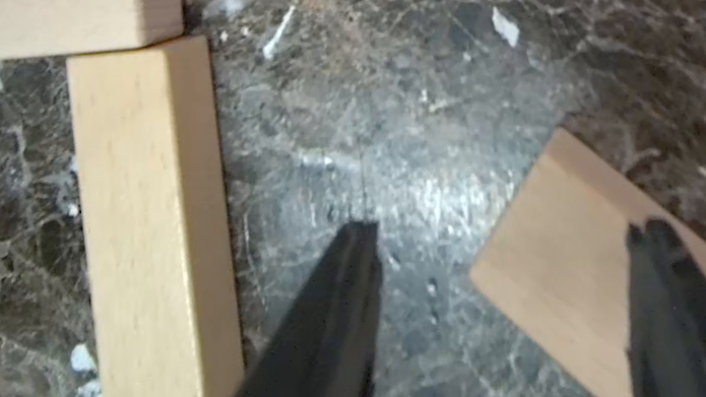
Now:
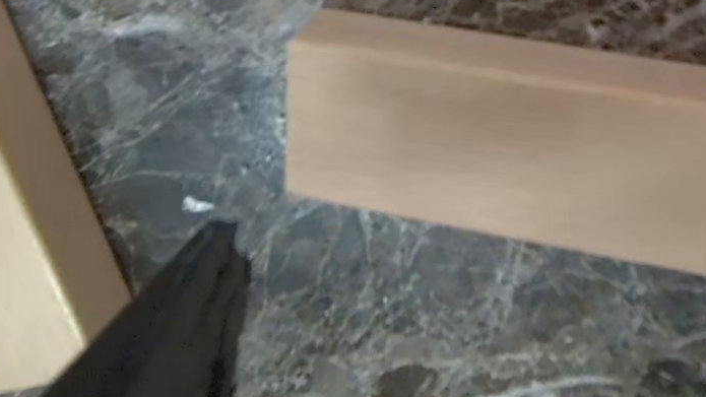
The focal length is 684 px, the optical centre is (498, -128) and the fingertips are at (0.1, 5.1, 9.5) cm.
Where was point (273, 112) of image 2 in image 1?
[425, 276]
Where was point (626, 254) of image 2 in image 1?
out of view
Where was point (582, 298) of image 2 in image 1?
out of view
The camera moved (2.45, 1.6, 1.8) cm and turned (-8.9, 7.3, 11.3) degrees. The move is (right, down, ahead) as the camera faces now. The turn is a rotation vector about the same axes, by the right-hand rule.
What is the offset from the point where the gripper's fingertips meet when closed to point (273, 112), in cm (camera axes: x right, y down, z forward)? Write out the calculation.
In image 1: (425, 276)
Lens distortion: small
Without the rotation = (425, 276) rotated by (8.9, -7.3, -11.3) degrees = (411, 163)
Disparity in x = 411 - 273 = 138 px
Pixels from centre = 411 - 498 = -87 px
Depth = (focal length · move right - pixels from centre · move ahead) / disparity = (684 · 2.45 - (-87) · 1.8) / 138 = (1675.8 - (-156.6)) / 138 = 1832.4 / 138 = 13.3 cm
Right of the camera ≈ -4.4 cm
Down from the camera ≈ 4.4 cm
From the fingertips = (right, down, depth) - fingertips = (-4.4, 4.4, 13.3) - (0.1, 5.1, 9.5) = (-4.5, -0.7, 3.8) cm
Between the fingers? no
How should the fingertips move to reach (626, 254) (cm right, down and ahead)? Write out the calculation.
In image 1: out of view, so can't triangulate
Depth ≈ 11.6 cm
Right of the camera ≈ 2.2 cm
Down from the camera ≈ 6.0 cm
From the fingertips = (right, down, depth) - fingertips = (2.2, 6.0, 11.6) - (0.1, 5.1, 9.5) = (2.1, 0.9, 2.1) cm
Between the fingers? maybe
